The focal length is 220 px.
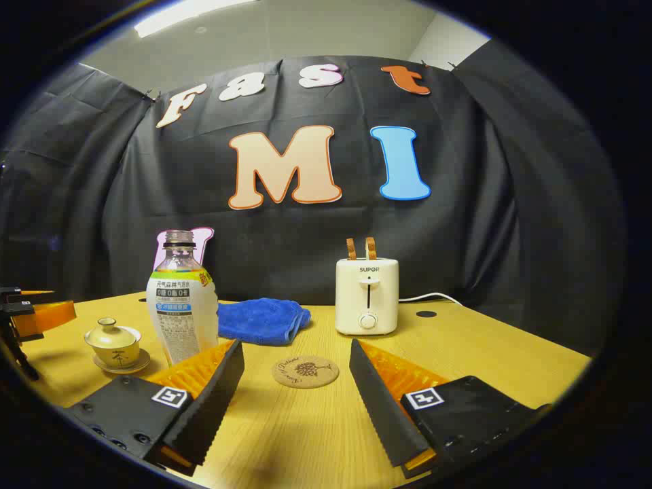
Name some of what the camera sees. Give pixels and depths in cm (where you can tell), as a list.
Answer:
- teacup [113,346]
- white toaster [367,295]: 38.7 cm
- round cork coaster [306,371]: 25.2 cm
- wooden table [478,352]
- water bottle [183,299]
- blue cloth [263,319]: 41.0 cm

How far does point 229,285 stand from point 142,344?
1.499ft

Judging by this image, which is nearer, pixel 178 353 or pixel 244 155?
pixel 178 353

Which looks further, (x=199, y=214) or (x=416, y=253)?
(x=199, y=214)

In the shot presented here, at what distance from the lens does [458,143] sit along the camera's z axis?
22.80 inches

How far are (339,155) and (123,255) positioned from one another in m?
1.122

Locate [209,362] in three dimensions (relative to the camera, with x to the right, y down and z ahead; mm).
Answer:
(-67, 80, 98)

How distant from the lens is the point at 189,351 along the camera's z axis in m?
0.130

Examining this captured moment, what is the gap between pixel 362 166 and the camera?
64.9 centimetres

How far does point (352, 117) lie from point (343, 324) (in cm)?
73.8

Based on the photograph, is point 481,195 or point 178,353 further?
point 481,195

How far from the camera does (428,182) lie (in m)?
0.611

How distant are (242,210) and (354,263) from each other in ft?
1.582

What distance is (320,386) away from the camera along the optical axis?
219mm

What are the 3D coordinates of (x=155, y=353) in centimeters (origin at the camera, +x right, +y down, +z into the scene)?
(-27.6, 20.6, 23.4)

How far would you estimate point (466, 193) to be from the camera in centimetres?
58.0

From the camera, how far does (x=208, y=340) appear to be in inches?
5.66

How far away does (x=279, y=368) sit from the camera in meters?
0.257
